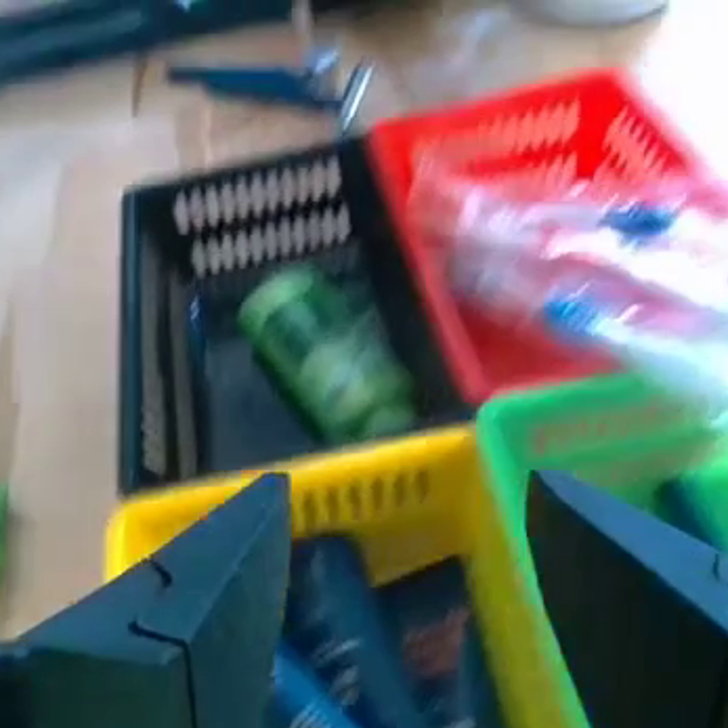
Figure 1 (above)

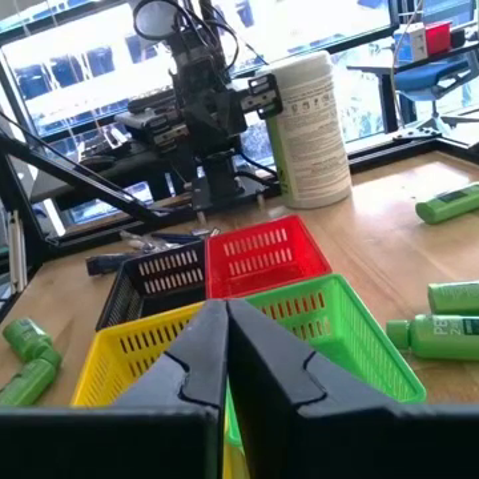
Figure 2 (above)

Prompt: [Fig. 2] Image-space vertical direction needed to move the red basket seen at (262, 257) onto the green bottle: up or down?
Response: down

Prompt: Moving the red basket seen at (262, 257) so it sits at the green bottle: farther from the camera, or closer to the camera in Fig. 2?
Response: closer

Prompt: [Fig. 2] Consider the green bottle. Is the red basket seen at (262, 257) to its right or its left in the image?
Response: left

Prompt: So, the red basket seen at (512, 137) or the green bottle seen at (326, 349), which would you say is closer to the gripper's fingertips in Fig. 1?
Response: the green bottle

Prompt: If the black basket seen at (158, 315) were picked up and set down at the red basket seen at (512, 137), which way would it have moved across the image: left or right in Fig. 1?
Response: right

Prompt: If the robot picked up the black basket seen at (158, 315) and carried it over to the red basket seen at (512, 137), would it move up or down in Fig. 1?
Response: up

